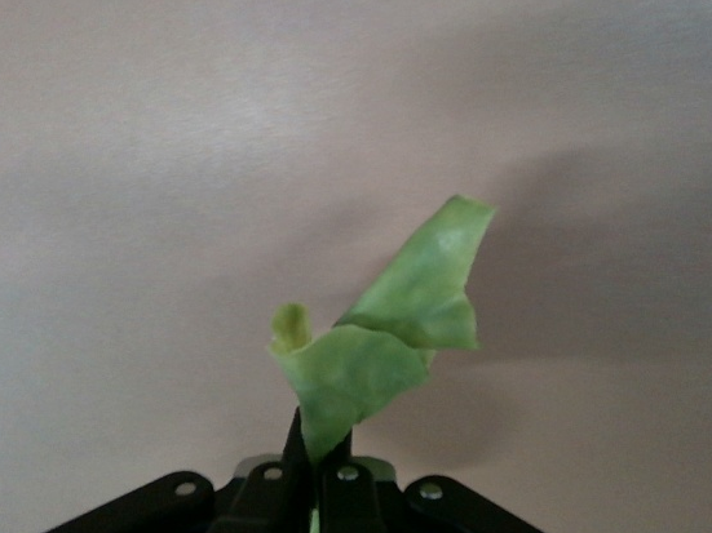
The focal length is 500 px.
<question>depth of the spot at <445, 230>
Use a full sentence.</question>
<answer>The z-distance from the camera to the spot at <445, 230> is 13.1 centimeters.</answer>
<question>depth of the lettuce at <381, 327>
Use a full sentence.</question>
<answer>The z-distance from the camera to the lettuce at <381, 327> is 13.2 centimeters.</answer>
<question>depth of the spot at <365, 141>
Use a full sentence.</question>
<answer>The z-distance from the camera to the spot at <365, 141> is 18.8 centimeters.</answer>
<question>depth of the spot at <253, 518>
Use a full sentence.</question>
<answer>The z-distance from the camera to the spot at <253, 518> is 9.9 centimeters.</answer>
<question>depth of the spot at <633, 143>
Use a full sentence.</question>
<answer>The z-distance from the camera to the spot at <633, 143> is 17.4 centimeters.</answer>
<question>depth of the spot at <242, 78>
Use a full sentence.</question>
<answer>The z-distance from the camera to the spot at <242, 78> is 18.8 centimeters.</answer>
